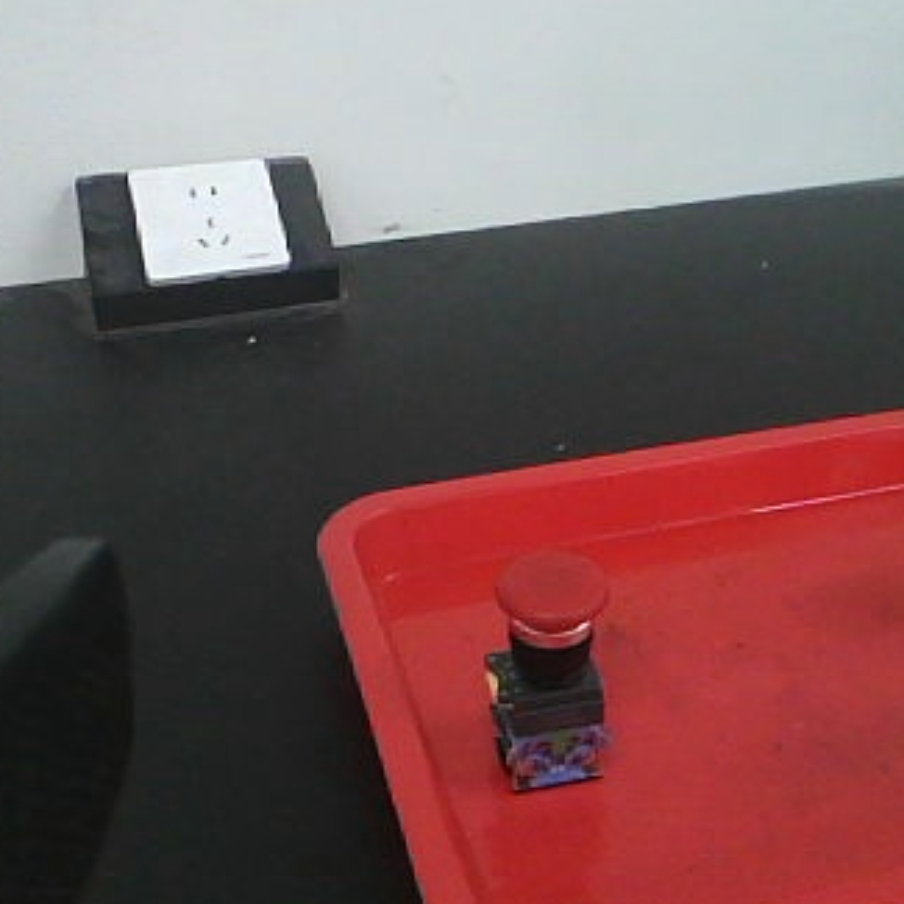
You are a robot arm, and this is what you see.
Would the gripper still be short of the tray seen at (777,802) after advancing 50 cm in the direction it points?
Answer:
no
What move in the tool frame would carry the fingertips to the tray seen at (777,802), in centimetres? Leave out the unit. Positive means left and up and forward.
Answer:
(-8.2, -27.2, 27.7)
